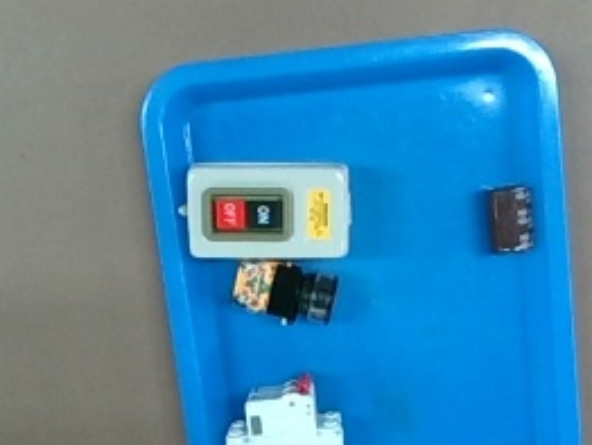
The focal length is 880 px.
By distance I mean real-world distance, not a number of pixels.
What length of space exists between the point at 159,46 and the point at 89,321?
0.628 feet

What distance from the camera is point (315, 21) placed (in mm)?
583

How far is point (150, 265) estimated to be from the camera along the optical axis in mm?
604

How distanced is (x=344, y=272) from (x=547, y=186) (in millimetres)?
146

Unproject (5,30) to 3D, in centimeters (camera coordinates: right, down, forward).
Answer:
(-18.7, -12.3, 59.4)

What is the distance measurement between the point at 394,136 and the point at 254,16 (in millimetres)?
119

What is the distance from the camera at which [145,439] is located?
24.26 inches

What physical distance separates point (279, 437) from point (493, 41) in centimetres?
28.9

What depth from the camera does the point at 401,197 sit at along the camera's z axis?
59.0 cm

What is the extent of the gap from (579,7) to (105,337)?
1.268ft

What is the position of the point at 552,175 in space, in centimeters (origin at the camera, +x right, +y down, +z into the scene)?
(16.5, -3.0, 55.8)

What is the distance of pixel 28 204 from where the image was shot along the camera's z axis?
1.982 ft

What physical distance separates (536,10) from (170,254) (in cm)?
28.5

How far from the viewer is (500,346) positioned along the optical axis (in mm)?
595

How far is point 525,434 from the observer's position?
601mm

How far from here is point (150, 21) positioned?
1.930 feet

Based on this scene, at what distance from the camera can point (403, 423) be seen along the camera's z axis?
605mm

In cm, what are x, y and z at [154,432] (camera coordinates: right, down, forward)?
(-9.9, 14.9, 61.5)
